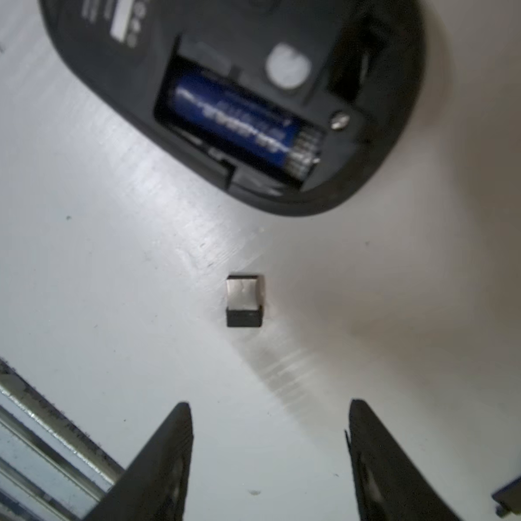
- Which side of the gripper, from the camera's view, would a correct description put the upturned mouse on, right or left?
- Left.
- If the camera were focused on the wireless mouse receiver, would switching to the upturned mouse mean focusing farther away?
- No.
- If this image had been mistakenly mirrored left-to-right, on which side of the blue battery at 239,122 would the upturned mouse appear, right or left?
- Right.
